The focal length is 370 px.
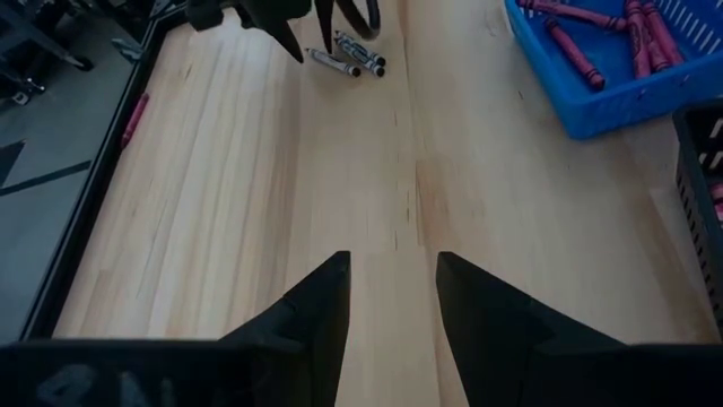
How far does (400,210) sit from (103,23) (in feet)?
13.23

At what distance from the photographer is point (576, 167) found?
0.24 m

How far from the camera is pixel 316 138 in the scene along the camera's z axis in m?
0.35

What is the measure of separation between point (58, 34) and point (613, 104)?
437.0 cm

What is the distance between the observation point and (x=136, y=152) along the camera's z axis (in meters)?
0.46

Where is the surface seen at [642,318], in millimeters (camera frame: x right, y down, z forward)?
(148, 59, 192)

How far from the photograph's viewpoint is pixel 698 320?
0.600ft

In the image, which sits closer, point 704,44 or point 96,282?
point 704,44

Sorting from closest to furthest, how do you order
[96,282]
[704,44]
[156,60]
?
[704,44]
[96,282]
[156,60]

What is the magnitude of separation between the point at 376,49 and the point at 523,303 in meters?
0.35

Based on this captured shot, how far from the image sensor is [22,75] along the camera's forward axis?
290.4 cm

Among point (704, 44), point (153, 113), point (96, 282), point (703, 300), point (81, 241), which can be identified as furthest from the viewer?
point (153, 113)

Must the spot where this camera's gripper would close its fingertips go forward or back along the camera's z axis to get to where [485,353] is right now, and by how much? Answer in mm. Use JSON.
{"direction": "back", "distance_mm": 34}

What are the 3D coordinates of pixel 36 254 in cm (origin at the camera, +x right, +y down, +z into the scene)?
(-173.7, 25.6, 192.2)

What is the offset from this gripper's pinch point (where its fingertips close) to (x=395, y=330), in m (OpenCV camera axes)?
(0.011, 0.061, 0.128)

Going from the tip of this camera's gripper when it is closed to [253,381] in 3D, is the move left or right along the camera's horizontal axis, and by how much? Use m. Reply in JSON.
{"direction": "left", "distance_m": 0.021}

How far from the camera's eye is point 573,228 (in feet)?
0.74

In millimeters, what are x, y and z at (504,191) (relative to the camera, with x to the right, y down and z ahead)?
(97, -10, 253)

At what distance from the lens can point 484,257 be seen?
238mm

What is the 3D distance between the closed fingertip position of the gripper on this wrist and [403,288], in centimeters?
14.5

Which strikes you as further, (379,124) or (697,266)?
(379,124)

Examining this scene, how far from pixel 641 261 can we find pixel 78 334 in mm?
462

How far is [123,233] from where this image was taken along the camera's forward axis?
0.40m

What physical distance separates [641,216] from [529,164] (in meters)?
0.07

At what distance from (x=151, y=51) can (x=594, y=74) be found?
0.60 meters

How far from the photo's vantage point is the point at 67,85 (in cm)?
284.2

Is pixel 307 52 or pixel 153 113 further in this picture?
pixel 153 113
